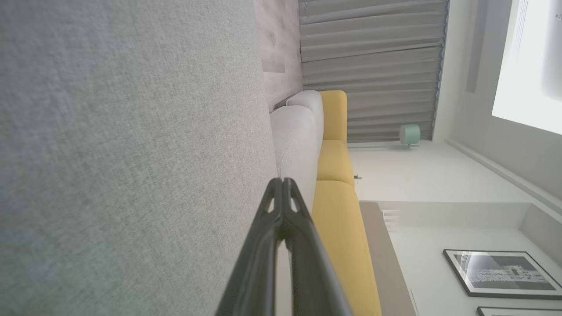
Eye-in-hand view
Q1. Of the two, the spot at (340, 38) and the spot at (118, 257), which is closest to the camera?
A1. The spot at (118, 257).

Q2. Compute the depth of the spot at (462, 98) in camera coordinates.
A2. 2.983 m.

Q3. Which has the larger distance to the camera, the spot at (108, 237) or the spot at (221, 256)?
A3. The spot at (221, 256).

